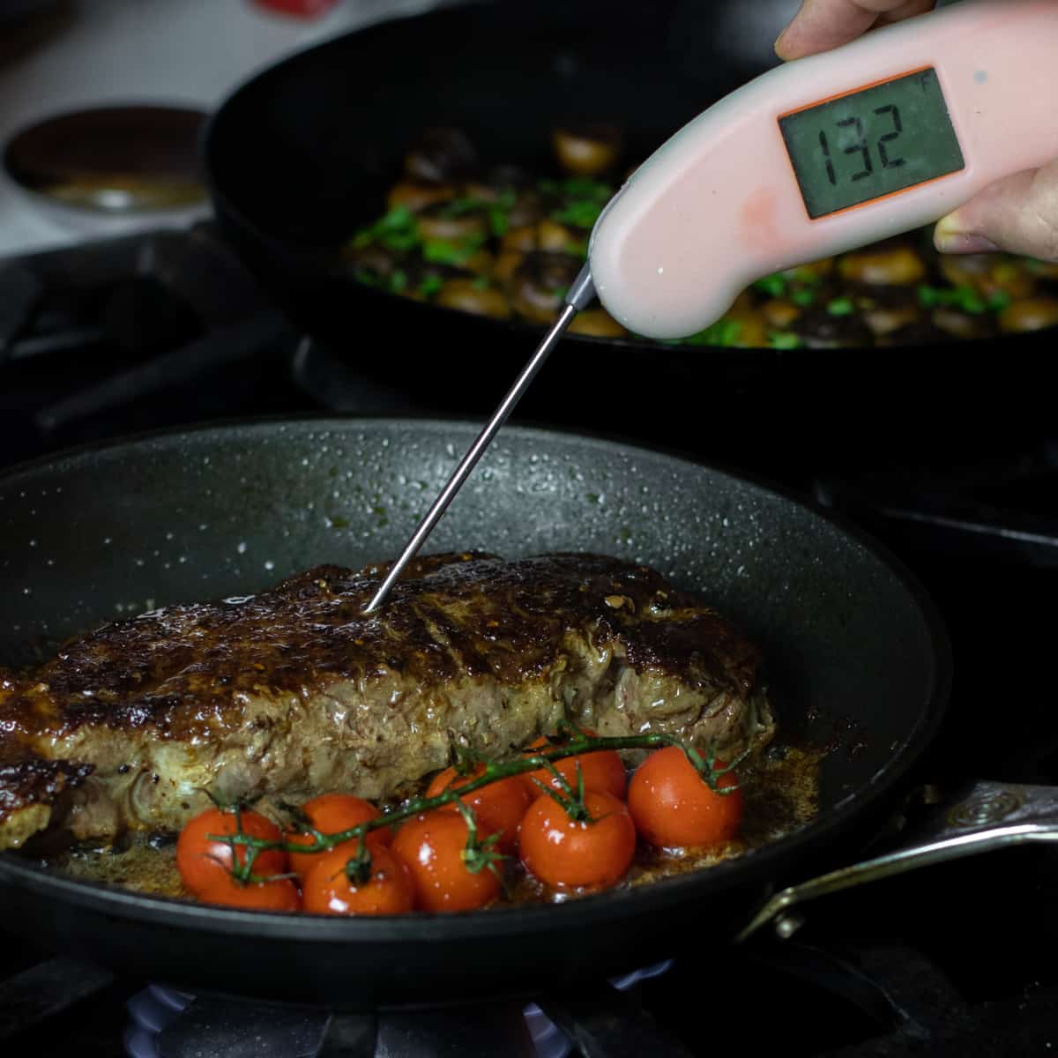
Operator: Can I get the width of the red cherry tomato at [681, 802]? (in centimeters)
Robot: 2.8
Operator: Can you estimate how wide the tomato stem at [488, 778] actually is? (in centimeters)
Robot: 2.5
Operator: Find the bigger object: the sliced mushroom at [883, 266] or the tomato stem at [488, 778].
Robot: tomato stem
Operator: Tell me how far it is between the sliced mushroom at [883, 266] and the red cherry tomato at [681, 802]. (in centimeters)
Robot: 35.2
